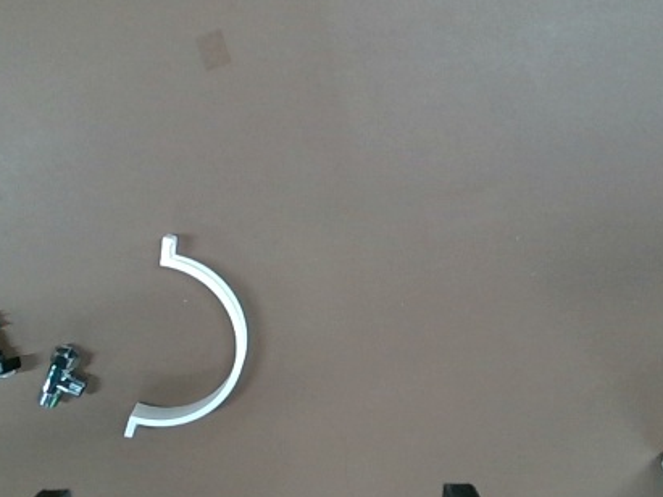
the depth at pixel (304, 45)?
Its depth is about 53.1 centimetres.
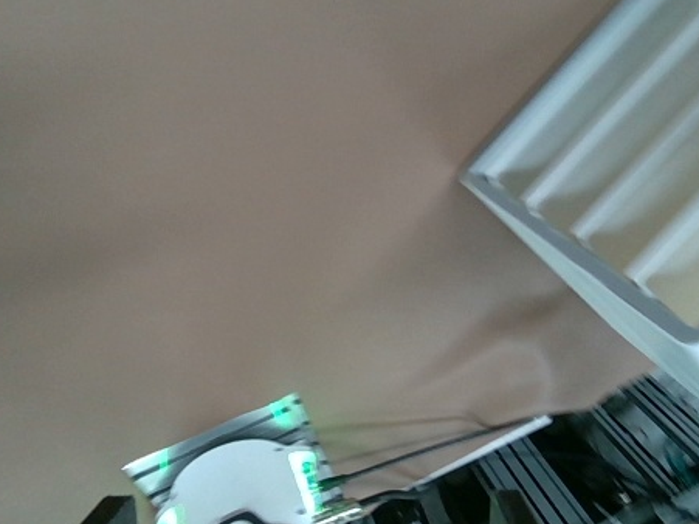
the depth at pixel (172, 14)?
Its depth is about 42.5 centimetres.
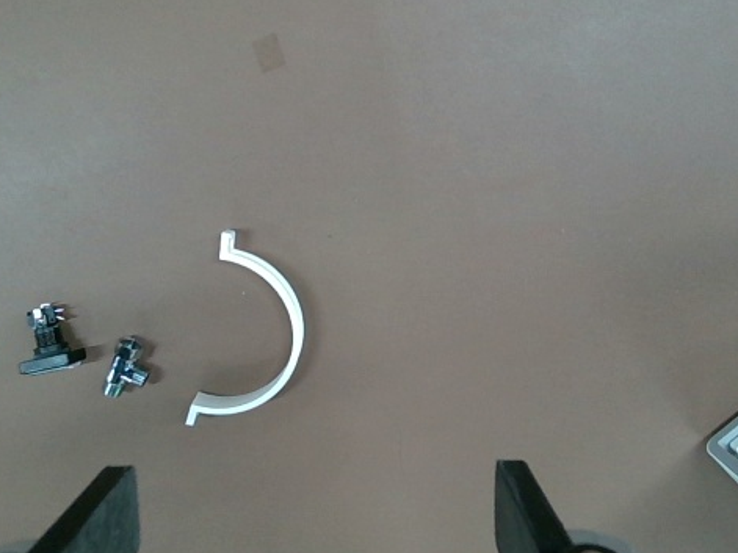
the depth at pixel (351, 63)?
Its depth is about 52.9 centimetres.
